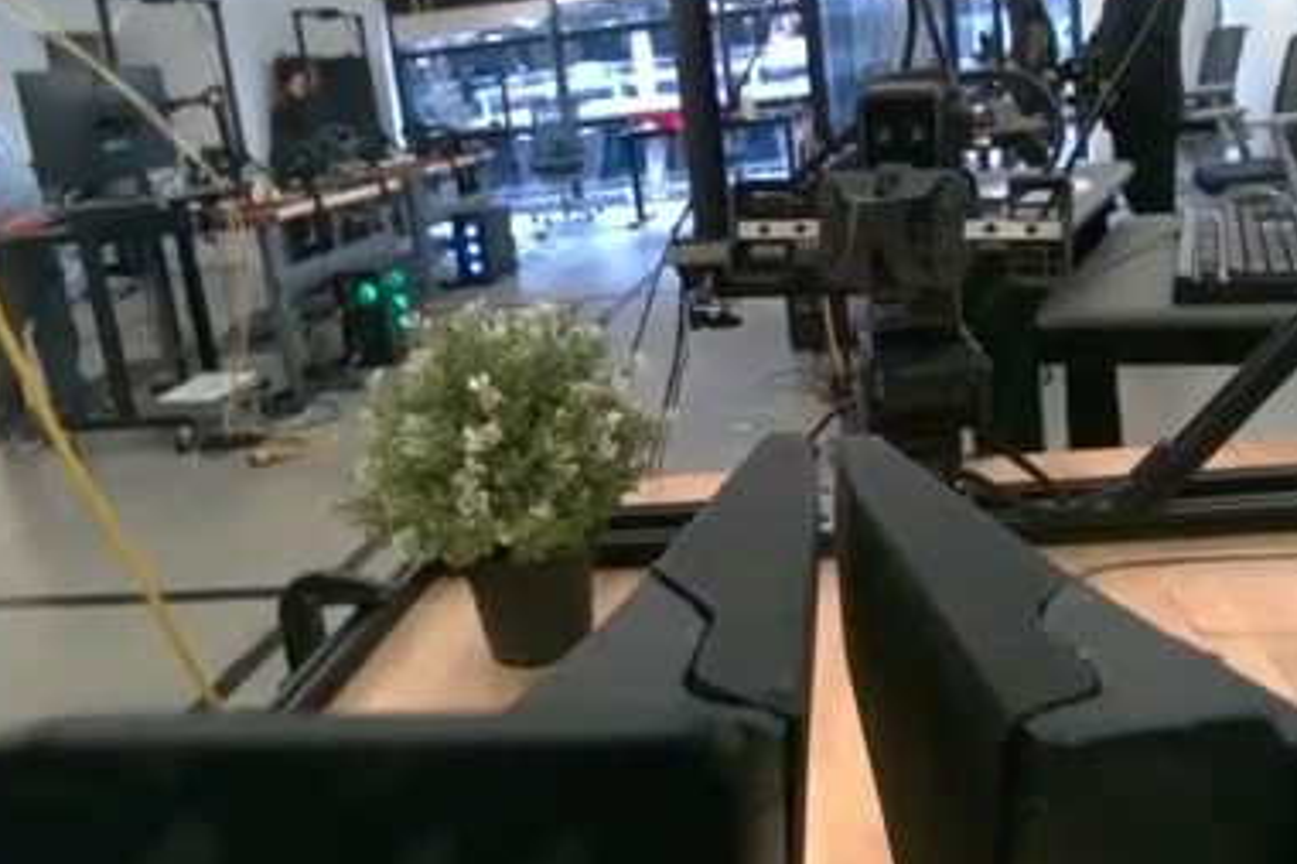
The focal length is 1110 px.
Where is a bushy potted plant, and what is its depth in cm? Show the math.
Location: (510, 432)
Opposite edges: (363, 425), (610, 513)
Size in the image = sqrt((610 - 363)**2 + (513 - 425)**2) = 262 px
Actual size ~ 14.7 cm
Depth = focal length * actual size / size in the image = 1110 * 14.7 / 262 = 62.3 cm
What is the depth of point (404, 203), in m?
4.781
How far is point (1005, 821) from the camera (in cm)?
6.2
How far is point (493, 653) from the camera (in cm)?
67.5
